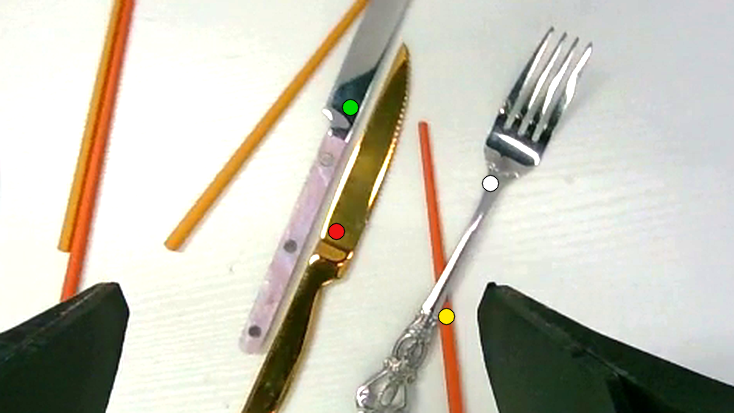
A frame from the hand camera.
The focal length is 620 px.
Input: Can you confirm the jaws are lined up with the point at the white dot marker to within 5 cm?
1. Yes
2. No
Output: 2. No
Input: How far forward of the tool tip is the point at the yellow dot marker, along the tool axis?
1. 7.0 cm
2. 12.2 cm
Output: 1. 7.0 cm
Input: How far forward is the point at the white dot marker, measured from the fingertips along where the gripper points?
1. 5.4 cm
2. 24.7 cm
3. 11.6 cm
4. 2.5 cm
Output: 3. 11.6 cm
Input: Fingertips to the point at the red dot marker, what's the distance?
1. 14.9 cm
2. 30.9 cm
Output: 1. 14.9 cm
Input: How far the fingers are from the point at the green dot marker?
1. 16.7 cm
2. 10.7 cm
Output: 1. 16.7 cm
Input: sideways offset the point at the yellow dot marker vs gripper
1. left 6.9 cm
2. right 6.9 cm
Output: 2. right 6.9 cm
